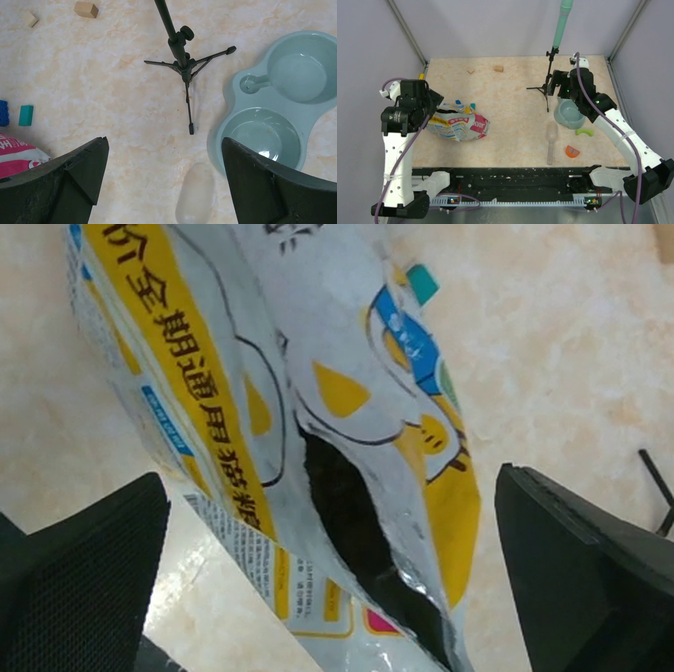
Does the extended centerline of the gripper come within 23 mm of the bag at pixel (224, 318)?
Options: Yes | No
No
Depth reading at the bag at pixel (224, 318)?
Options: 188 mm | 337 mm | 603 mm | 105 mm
188 mm
